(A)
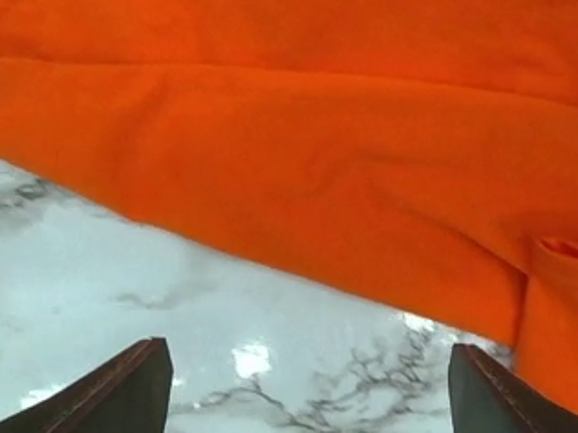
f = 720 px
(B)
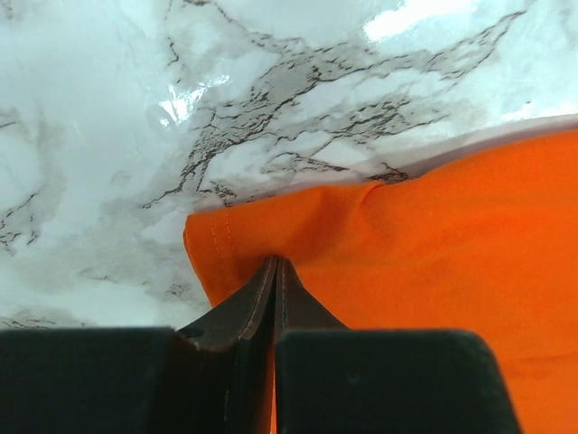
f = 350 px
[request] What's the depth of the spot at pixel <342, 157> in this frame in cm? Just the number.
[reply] 14.1
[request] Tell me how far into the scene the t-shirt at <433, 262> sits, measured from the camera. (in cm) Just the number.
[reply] 16.3
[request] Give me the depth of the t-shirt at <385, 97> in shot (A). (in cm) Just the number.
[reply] 27.4
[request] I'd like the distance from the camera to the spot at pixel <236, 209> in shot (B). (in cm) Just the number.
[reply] 14.4
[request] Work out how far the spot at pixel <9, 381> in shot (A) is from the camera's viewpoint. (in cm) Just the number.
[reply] 27.3
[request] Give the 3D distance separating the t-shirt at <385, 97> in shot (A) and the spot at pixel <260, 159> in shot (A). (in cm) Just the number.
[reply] 5.3
